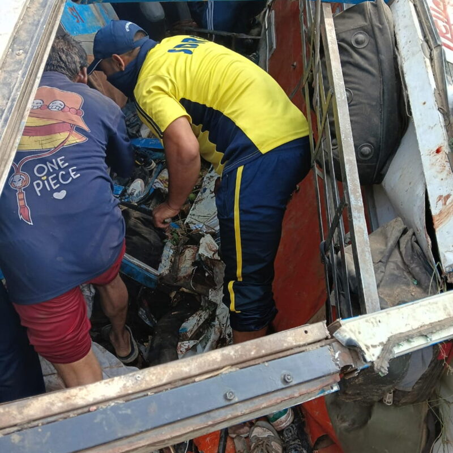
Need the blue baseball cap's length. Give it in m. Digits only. 0.27
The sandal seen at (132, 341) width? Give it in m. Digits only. 0.11
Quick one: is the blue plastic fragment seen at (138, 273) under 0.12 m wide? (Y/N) Y.
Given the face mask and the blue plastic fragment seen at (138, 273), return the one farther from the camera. blue plastic fragment
